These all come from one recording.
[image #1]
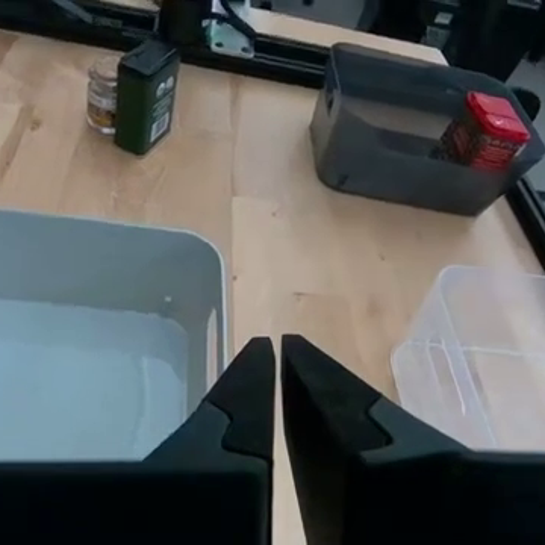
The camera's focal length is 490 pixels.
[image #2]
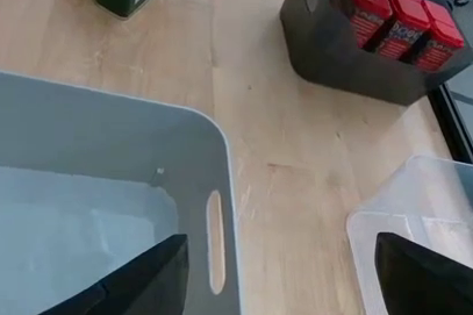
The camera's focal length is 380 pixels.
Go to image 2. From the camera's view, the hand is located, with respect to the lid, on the left.
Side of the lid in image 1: right.
